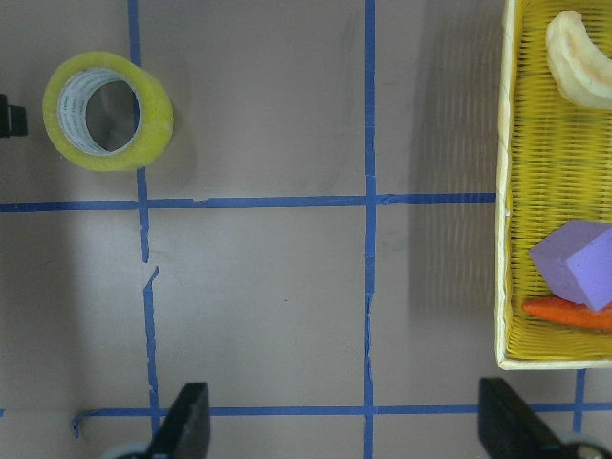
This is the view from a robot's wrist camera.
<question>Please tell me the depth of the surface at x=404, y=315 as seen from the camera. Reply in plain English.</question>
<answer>It's 49 cm away.</answer>
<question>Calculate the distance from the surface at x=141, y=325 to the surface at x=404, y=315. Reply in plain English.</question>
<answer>That's roughly 29 cm.</answer>
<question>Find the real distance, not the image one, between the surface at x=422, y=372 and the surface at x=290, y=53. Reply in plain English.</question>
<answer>Looks like 37 cm.</answer>
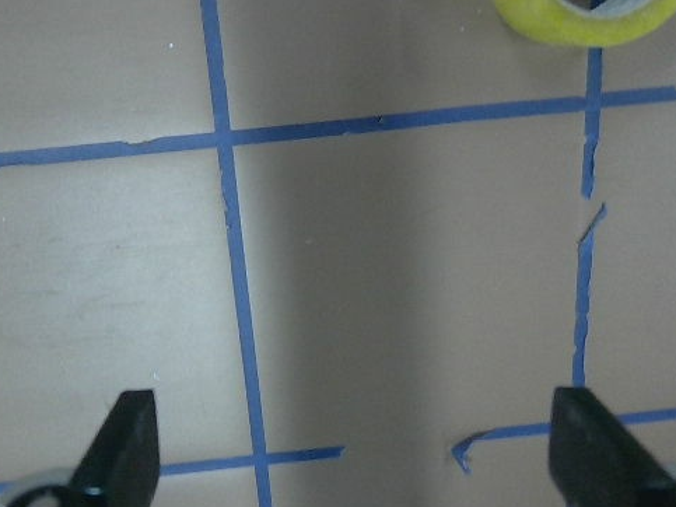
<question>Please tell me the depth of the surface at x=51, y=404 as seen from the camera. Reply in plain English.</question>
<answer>It's 45 cm away.</answer>
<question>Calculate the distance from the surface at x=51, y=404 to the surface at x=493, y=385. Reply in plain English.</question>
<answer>That's roughly 32 cm.</answer>
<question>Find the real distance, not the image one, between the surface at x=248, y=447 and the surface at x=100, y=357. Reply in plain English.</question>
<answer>Looks like 13 cm.</answer>
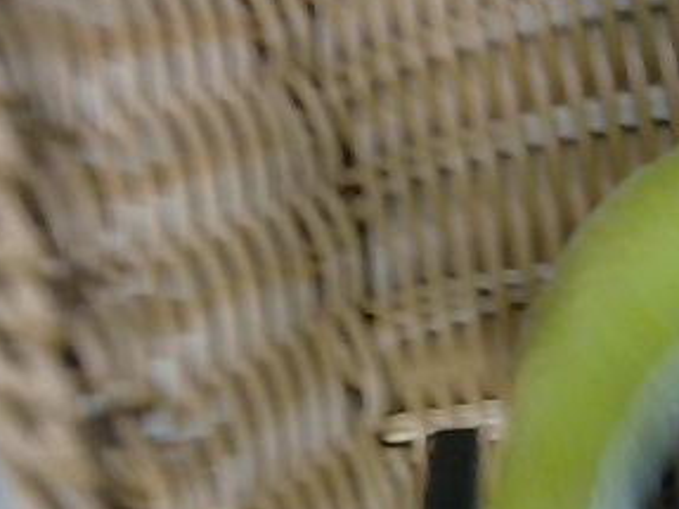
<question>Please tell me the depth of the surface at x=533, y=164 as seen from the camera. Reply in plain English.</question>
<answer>It's 20 cm away.</answer>
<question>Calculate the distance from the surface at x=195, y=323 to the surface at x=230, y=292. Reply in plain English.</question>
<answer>That's roughly 1 cm.</answer>
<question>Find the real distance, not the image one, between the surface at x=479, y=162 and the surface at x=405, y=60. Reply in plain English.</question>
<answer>Looks like 2 cm.</answer>
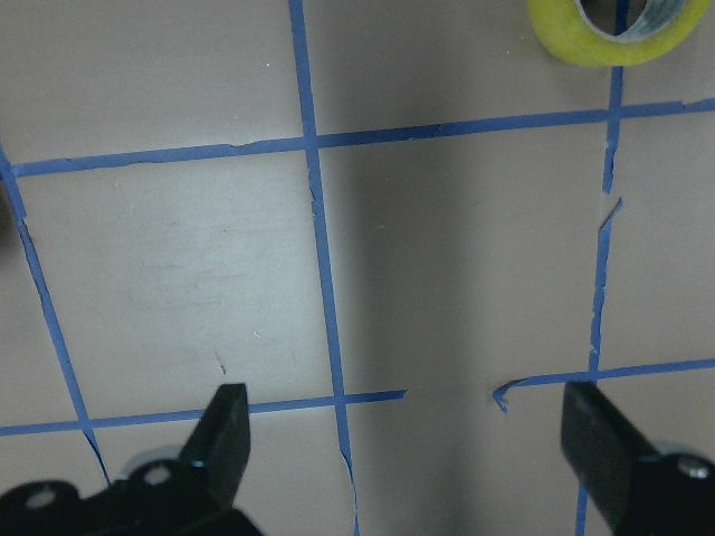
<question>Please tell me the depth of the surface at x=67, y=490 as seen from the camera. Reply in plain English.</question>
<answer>It's 10 cm away.</answer>
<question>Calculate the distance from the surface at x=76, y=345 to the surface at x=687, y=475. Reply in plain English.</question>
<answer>That's roughly 47 cm.</answer>
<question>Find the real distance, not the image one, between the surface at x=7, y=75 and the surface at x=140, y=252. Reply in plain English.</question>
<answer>Looks like 16 cm.</answer>
